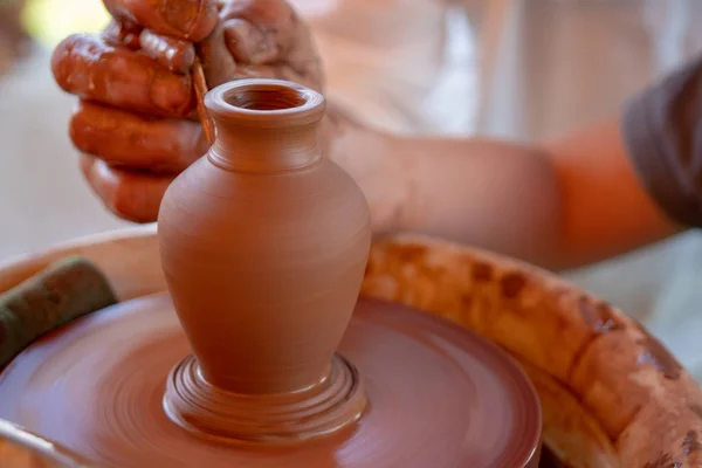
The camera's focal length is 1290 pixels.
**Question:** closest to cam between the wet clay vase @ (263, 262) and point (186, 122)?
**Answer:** Should be the wet clay vase @ (263, 262).

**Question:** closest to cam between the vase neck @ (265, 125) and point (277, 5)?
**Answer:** Should be the vase neck @ (265, 125).

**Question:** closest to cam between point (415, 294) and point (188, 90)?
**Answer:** Should be point (188, 90).

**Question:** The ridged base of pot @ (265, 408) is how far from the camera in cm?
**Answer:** The ridged base of pot @ (265, 408) sits about 62.7 centimeters away.

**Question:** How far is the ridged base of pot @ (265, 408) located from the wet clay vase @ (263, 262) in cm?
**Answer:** ~8.1 centimeters

